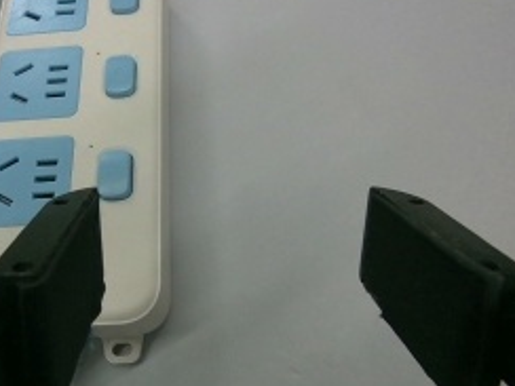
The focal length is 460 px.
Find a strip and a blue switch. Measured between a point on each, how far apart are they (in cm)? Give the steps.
Strip: at (66, 133), depth ≈ 16.7 cm
Blue switch: at (115, 174), depth ≈ 15.8 cm
Offset across the image ≈ 2.4 cm
Depth offset = 16.7 − 15.8 = 0.9 cm
Total distance = √(offset across the image² + depth offset²) = √(2.4² + 0.9²) = 2.6 cm
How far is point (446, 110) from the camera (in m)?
0.193
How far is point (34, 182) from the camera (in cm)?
16.0
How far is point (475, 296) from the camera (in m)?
0.067
